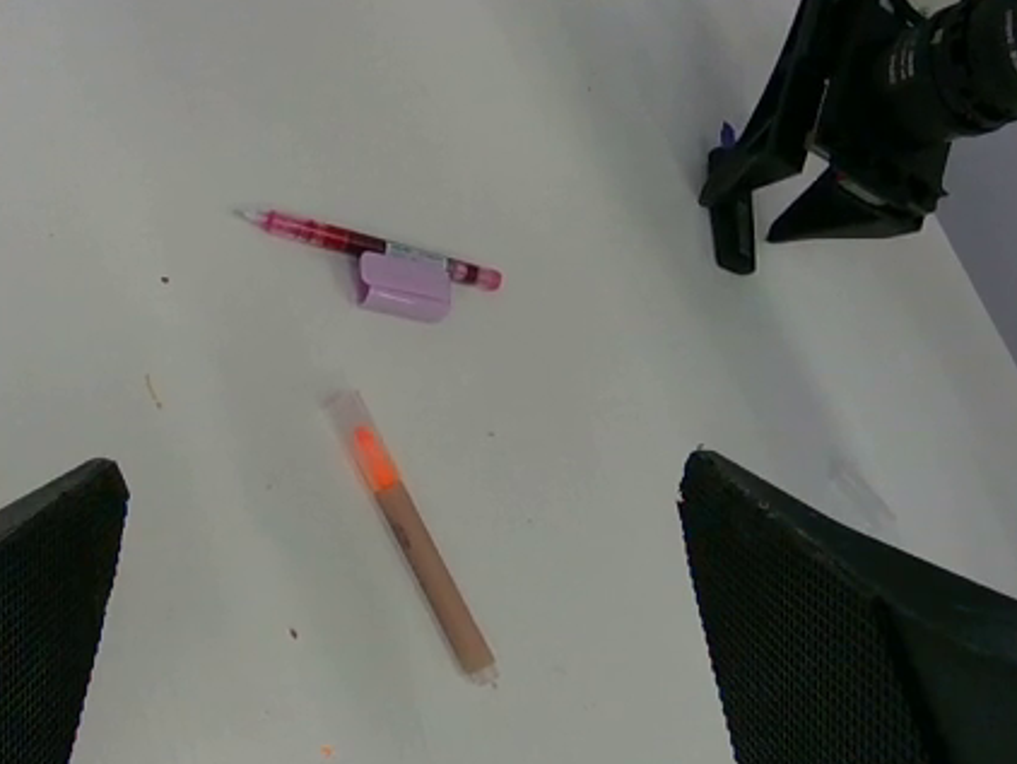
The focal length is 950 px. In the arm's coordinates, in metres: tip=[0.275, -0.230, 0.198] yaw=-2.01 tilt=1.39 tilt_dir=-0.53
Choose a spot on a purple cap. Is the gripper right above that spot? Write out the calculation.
Purple cap: pixel (406, 288)
Going straight down, the gripper lands at: (120, 663)
Offset right in the image ~ 0.089 m
Offset up in the image ~ 0.153 m
Image right, in the arm's axes = (cos(yaw), sin(yaw)) = (cos(-2.01), sin(-2.01)) = (-0.425, -0.905)
Image up, in the arm's axes = (-sin(yaw), cos(yaw)) = (0.905, -0.425)
Move = offset right * image right + offset up * image up = 0.089 * (-0.425, -0.905) + 0.153 * (0.905, -0.425) = (0.101, -0.146) m
Goal = tip + move = (0.275, -0.230) + (0.101, -0.146) = (0.376, -0.376) m
Length of the move = sqrt(0.101**2 + (-0.146)**2) = 0.178 m
Lined up (within 0.02 m)? 0.178 >= 0.02, so no
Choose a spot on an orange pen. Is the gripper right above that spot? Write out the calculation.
Orange pen: pixel (369, 451)
Going straight down, the gripper lands at: (120, 663)
Offset right in the image ~ 0.081 m
Offset up in the image ~ 0.084 m
Image right, in the arm's axes = (cos(yaw), sin(yaw)) = (cos(-2.01), sin(-2.01)) = (-0.425, -0.905)
Image up, in the arm's axes = (-sin(yaw), cos(yaw)) = (0.905, -0.425)
Move = offset right * image right + offset up * image up = 0.081 * (-0.425, -0.905) + 0.084 * (0.905, -0.425) = (0.042, -0.109) m
Goal = tip + move = (0.275, -0.230) + (0.042, -0.109) = (0.317, -0.339) m
Length of the move = sqrt(0.042**2 + (-0.109)**2) = 0.117 m
Lined up (within 0.02 m)? 0.117 >= 0.02, so no
